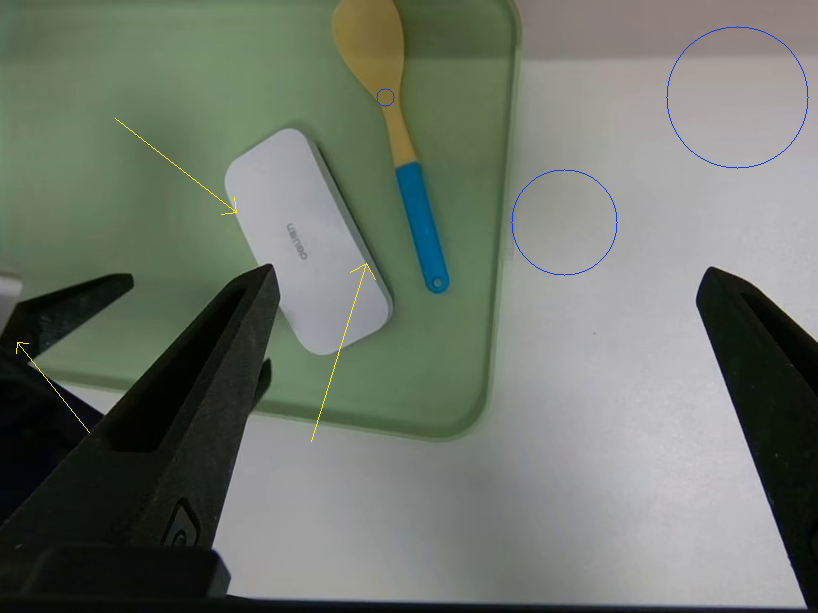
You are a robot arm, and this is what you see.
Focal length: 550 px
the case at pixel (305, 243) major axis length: 0.13 m
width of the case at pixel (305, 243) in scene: 0.06 m
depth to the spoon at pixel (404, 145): 0.32 m
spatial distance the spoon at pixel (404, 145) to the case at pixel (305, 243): 0.08 m
